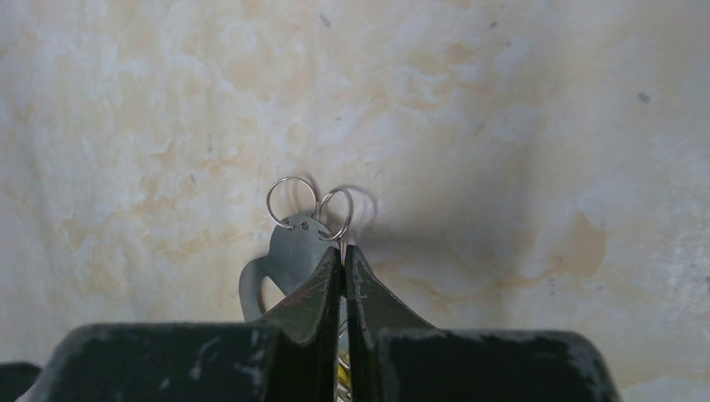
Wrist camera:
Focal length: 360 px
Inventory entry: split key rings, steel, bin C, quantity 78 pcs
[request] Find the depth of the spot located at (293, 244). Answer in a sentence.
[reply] The spot located at (293, 244) lies at roughly 6.7 inches from the camera.
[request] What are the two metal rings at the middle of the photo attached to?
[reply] The top edge of a flat grey piece
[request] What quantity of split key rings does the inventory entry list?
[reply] 78 pcs
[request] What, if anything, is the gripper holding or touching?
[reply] Seemingly a grey flat item with metal rings
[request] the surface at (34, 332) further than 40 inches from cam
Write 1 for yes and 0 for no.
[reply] 0
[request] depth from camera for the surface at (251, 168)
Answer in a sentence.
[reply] The surface at (251, 168) sits 7.1 inches from the camera.
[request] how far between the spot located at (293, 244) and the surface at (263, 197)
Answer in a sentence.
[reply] In the real scene, the spot located at (293, 244) and the surface at (263, 197) are separated by 1.2 inches, point to point.
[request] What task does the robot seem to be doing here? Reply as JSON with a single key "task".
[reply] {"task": "picking up or placing a small flat item with metal rings"}
